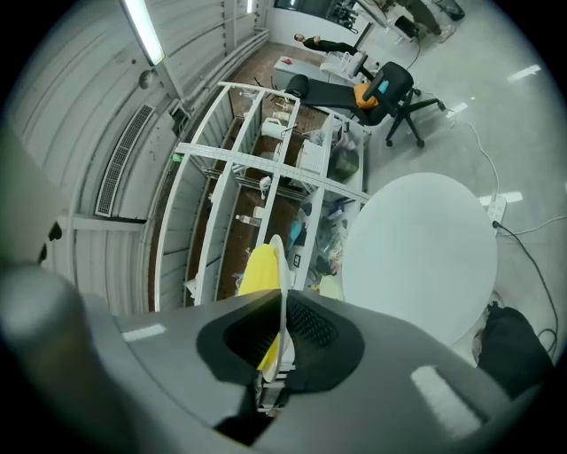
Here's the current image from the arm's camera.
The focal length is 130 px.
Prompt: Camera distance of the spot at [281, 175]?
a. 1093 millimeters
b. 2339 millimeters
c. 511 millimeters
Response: a. 1093 millimeters

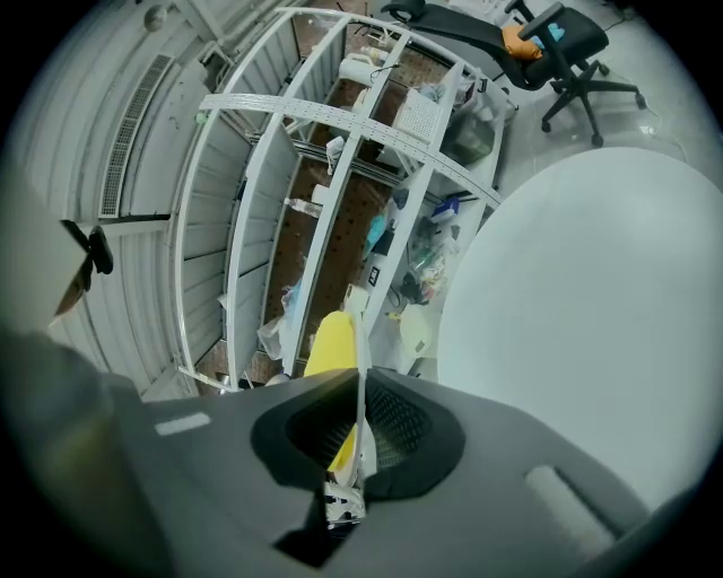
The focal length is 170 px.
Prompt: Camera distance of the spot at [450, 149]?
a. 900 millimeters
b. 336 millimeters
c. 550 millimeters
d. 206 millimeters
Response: a. 900 millimeters

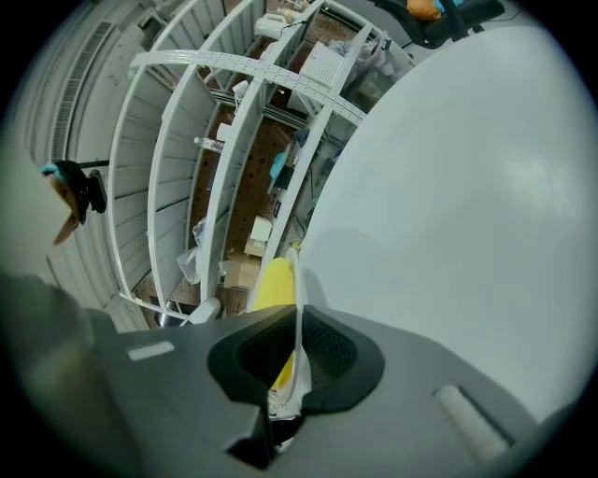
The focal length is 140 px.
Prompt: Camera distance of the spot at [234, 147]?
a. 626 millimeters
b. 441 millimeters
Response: a. 626 millimeters

